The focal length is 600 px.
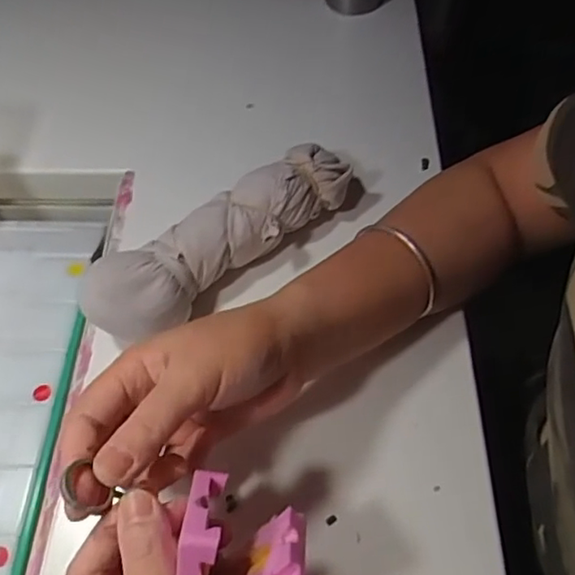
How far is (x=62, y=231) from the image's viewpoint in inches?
17.96

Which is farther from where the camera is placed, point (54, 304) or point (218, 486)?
point (54, 304)

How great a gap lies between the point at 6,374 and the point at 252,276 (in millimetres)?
173

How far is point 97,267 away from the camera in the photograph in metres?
0.373

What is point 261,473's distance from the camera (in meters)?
0.354

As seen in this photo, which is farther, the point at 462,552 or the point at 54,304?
the point at 54,304

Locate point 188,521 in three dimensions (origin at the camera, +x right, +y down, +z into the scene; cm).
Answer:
(-3.9, 9.2, 23.3)

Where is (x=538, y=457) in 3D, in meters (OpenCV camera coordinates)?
(0.158, 0.107, 0.375)

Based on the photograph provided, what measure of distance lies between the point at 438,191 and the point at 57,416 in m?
0.282

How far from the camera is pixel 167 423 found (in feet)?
0.851

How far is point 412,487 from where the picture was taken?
0.346 metres

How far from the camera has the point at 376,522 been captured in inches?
13.24

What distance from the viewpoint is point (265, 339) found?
0.290m

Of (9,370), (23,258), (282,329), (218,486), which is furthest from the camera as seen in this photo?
(23,258)

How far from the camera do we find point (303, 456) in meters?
0.356

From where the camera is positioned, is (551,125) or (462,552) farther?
(551,125)

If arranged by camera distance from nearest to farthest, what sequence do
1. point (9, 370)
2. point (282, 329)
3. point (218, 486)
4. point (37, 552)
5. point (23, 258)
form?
point (218, 486) < point (282, 329) < point (37, 552) < point (9, 370) < point (23, 258)

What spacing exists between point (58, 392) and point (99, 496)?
14.4 centimetres

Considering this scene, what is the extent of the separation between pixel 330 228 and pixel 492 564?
0.811 feet

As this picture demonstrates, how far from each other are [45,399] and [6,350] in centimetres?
4.6

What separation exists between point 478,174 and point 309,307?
163mm

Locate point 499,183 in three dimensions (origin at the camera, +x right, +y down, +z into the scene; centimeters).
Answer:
(13.7, -6.7, 38.6)

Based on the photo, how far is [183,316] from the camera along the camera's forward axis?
377mm
